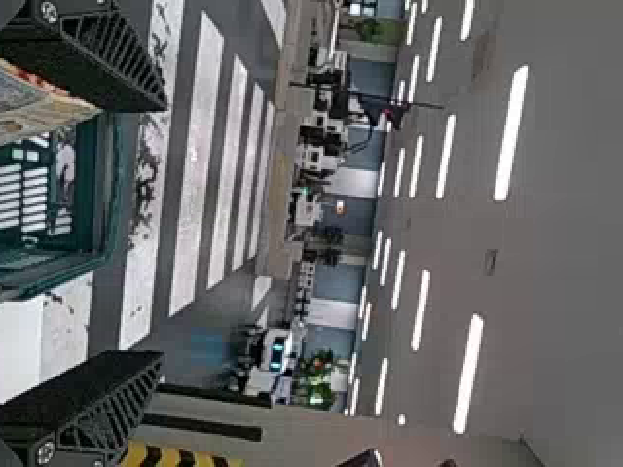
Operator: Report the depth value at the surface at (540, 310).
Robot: Approximately 3.00 metres.
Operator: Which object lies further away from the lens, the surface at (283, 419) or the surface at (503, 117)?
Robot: The surface at (503, 117).
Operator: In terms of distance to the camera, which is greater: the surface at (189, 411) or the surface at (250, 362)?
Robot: The surface at (250, 362).
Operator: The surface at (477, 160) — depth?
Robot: Approximately 4.85 metres.
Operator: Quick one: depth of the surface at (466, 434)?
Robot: Approximately 2.96 metres.
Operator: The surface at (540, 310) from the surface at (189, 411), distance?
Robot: Approximately 2.57 metres.
